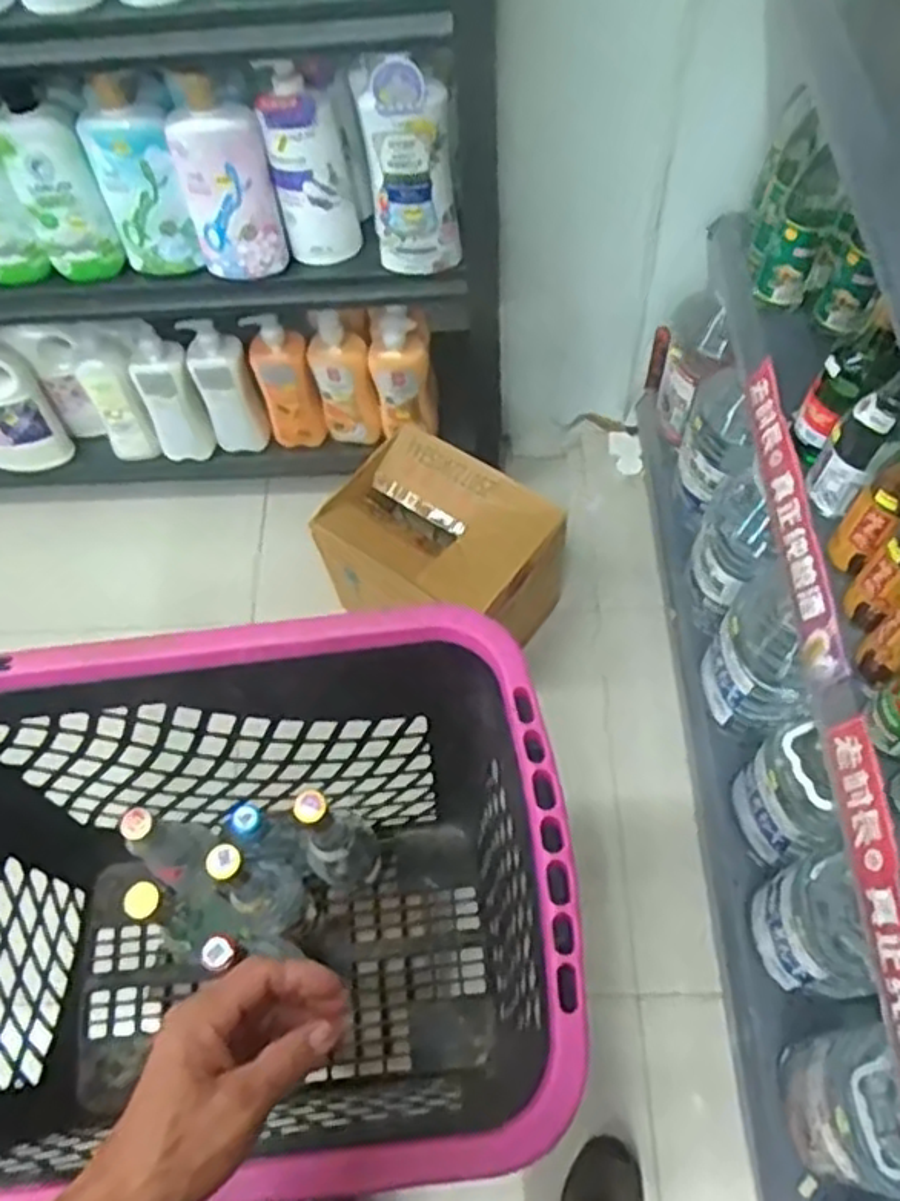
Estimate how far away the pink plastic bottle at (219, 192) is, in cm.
112.1
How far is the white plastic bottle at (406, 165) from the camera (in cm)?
108.0
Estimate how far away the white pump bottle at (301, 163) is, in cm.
112.4
